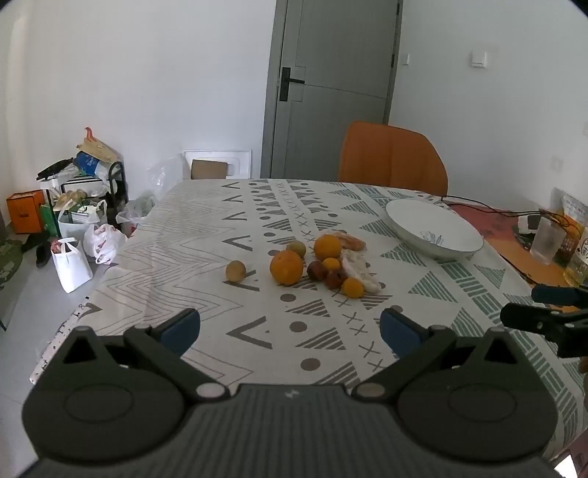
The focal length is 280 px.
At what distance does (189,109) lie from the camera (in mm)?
1531

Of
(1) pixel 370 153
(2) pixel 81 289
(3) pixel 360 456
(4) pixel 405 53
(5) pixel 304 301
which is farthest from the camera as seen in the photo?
(4) pixel 405 53

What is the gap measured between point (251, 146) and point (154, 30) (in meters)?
1.10

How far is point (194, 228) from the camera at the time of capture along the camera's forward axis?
1.397ft

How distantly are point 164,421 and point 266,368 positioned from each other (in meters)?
0.20

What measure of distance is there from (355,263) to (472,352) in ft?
0.98

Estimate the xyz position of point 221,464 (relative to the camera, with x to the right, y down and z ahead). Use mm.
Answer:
(-13, 39, 36)

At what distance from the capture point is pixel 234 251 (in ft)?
1.26

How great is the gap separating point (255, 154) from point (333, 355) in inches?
67.15

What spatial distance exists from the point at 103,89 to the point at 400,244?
200.4cm

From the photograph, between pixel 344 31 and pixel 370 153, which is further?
pixel 344 31

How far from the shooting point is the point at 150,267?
1.083 ft

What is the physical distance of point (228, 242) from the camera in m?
0.40

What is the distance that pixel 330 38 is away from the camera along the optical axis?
55.22 inches

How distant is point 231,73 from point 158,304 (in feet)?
5.47

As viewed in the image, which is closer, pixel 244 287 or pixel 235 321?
pixel 235 321

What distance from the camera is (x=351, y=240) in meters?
0.41

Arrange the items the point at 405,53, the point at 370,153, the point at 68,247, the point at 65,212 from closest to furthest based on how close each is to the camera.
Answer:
the point at 370,153 < the point at 68,247 < the point at 65,212 < the point at 405,53

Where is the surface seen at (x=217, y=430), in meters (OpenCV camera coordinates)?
(-0.015, 0.037, 0.045)

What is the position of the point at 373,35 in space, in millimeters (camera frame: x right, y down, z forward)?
(568, -1448, 1414)

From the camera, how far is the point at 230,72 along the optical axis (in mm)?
1452

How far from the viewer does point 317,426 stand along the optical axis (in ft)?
0.16

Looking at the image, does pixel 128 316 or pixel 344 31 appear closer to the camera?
pixel 128 316
